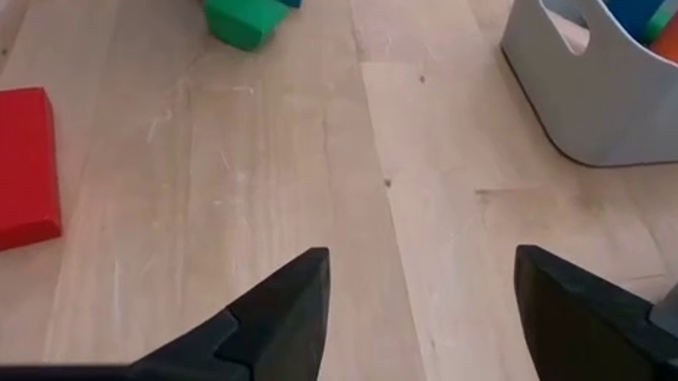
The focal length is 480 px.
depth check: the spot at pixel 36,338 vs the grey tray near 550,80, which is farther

the grey tray near 550,80

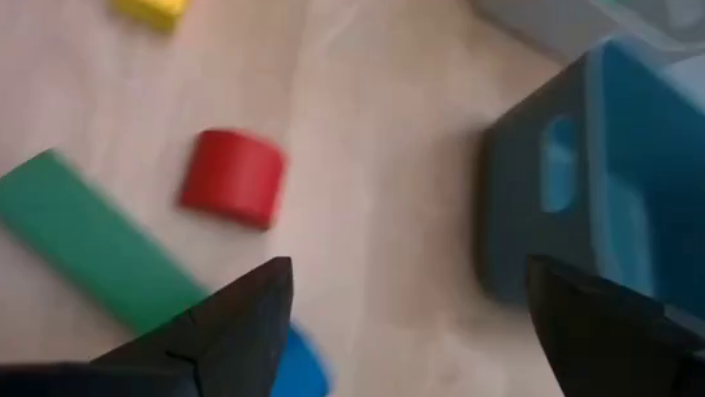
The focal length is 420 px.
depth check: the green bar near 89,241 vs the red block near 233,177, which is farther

the red block

